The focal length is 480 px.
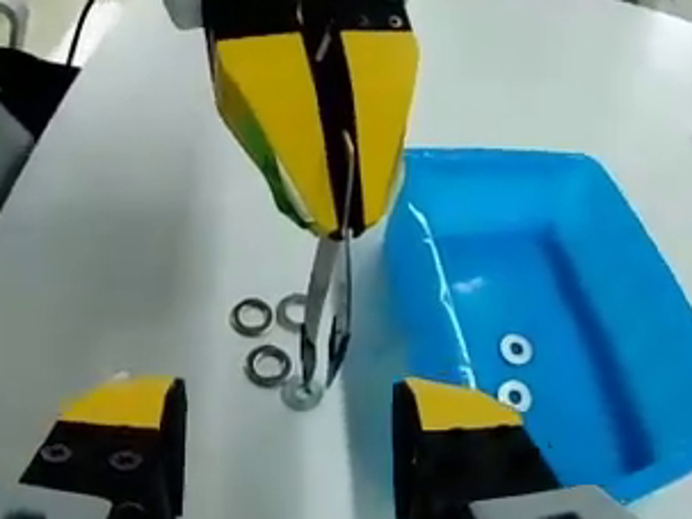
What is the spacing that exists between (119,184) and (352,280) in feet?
0.461

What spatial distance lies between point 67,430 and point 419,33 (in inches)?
18.11

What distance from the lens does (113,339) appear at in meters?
0.189

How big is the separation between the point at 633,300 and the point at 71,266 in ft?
0.889

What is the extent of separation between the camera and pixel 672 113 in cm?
41.9

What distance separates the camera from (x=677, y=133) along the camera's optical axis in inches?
15.29

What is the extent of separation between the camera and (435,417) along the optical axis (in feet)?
0.318

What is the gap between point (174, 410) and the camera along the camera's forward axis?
100 millimetres

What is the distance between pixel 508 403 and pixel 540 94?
0.301 meters

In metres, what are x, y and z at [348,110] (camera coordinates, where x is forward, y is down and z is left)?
(0.108, -0.034, -0.001)

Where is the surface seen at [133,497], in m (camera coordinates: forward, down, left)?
(0.070, 0.042, 0.034)

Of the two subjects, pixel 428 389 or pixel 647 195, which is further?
pixel 647 195

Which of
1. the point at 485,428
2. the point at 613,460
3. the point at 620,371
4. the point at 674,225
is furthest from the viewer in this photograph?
the point at 674,225

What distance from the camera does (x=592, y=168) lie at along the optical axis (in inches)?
9.16

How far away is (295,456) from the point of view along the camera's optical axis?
0.566 ft

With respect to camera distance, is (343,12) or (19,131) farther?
(19,131)

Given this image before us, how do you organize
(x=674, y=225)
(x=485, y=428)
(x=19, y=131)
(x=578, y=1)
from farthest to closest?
(x=578, y=1)
(x=674, y=225)
(x=19, y=131)
(x=485, y=428)

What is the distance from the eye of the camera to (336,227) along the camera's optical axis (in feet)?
0.350

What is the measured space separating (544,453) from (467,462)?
12.5 cm

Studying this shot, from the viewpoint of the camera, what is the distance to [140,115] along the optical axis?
29.4cm

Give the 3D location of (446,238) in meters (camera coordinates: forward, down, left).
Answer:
(0.252, -0.010, -0.053)

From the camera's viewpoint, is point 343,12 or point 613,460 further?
point 613,460

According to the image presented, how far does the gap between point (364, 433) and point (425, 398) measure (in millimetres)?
88
